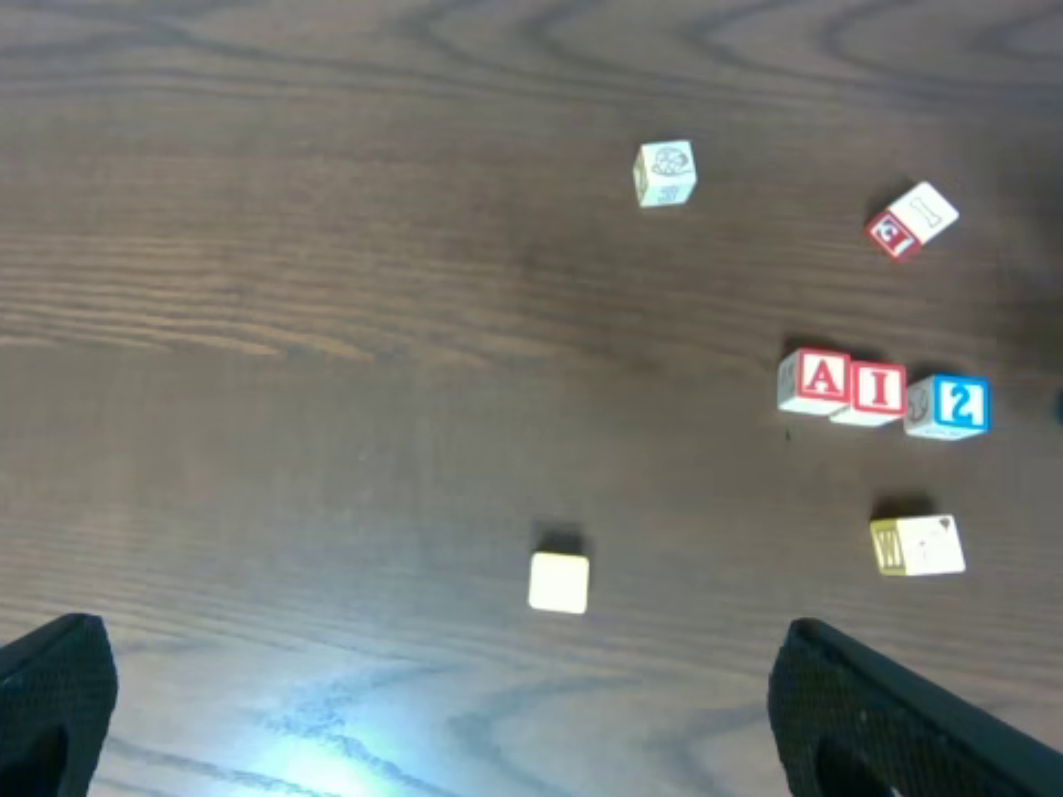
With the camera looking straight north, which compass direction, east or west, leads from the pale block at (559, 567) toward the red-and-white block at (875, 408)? East
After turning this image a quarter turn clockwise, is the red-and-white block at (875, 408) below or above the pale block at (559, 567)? Below
